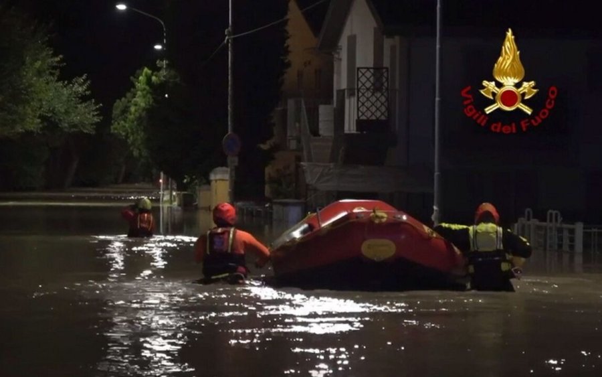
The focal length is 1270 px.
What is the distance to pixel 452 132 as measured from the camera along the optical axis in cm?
3991

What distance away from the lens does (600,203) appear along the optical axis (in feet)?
134

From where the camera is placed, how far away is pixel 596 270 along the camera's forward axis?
2323 centimetres

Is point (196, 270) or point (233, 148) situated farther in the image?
point (233, 148)

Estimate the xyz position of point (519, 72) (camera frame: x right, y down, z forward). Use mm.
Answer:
(6502, -3445, 37906)

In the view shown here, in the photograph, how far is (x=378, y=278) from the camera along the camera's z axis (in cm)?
1836

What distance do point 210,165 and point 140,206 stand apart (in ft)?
87.5

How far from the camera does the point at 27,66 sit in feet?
161

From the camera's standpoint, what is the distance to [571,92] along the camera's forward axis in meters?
40.1

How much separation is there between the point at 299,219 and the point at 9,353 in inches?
1217

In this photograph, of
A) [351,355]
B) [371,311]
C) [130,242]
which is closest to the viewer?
[351,355]

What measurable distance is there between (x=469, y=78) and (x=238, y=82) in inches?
709

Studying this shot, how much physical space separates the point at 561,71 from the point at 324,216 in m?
22.2

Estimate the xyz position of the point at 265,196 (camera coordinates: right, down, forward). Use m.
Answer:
(-1.65, 0.38, 59.94)

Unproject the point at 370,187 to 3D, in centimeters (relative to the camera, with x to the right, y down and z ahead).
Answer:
(211, -2, 3834)

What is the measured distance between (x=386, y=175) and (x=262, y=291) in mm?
21205

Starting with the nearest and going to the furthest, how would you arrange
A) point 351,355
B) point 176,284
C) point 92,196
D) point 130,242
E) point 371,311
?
1. point 351,355
2. point 371,311
3. point 176,284
4. point 130,242
5. point 92,196

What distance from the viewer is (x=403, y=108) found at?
40.3 metres

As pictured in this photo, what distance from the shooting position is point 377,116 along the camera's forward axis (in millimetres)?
40688

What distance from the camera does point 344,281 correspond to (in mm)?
18453

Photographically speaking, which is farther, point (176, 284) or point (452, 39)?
point (452, 39)

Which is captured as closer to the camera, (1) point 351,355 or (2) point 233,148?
(1) point 351,355

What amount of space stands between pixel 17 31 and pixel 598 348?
128ft
